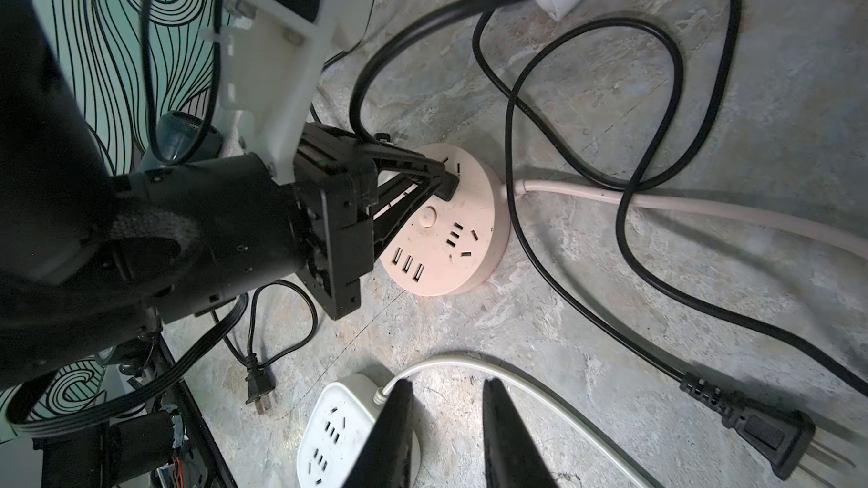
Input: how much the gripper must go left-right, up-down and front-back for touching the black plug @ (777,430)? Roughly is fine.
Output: 153 mm to the right, 60 mm down, 28 mm forward
